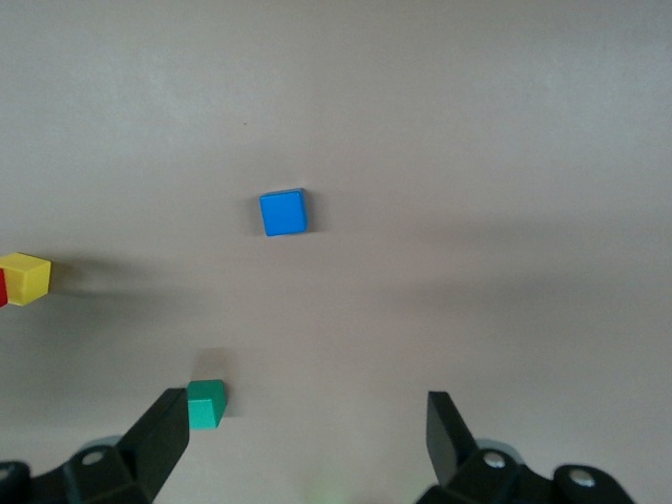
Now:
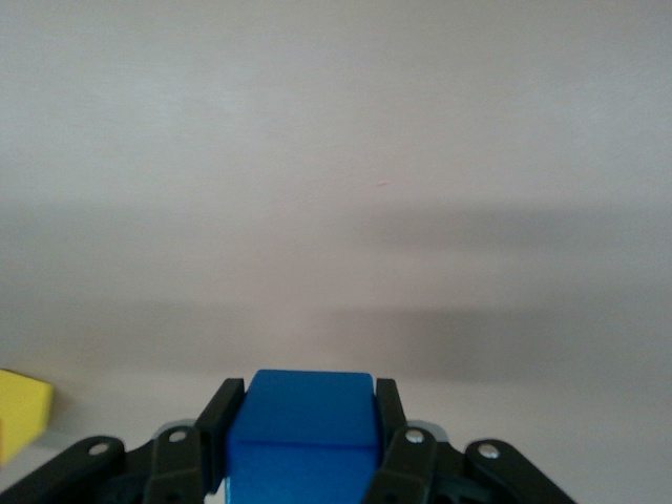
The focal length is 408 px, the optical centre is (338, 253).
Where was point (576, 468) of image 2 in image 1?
[382, 291]
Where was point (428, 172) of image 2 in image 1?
[273, 115]
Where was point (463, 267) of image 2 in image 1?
[299, 169]
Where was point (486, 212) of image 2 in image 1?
[308, 136]
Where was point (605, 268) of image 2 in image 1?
[378, 166]
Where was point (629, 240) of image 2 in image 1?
[389, 149]
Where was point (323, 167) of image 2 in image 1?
[214, 114]
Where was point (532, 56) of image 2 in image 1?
[322, 47]
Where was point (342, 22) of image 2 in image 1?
[217, 31]
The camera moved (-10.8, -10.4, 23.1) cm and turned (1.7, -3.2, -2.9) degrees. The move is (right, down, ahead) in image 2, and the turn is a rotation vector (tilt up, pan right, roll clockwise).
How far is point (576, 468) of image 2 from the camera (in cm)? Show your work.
Match in image 1: (382, 291)
Lens distortion: small
Without the rotation = (382, 291) rotated by (-1.7, 3.2, 2.9) degrees = (403, 306)
Shift in x = 403 - 576 = -173 px
Pixels from centre = 403 - 338 = 65 px
Depth = (focal length * move right - pixels from centre * move ahead) / shift = (408 * (-10.8) - 65 * 23.1) / (-173) = (-4406.4 - 1501.5) / (-173) = -5907.9 / (-173) = 34.1 cm
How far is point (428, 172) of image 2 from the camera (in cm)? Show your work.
Match in image 1: (273, 115)
Lens distortion: small
Without the rotation = (273, 115) rotated by (-1.7, 3.2, 2.9) degrees = (303, 127)
Shift in x = 303 - 428 = -125 px
Pixels from centre = 303 - 338 = -35 px
Depth = (focal length * move right - pixels from centre * move ahead) / shift = (408 * (-10.8) - (-35) * 23.1) / (-125) = (-4406.4 - (-808.5)) / (-125) = -3597.9 / (-125) = 28.8 cm
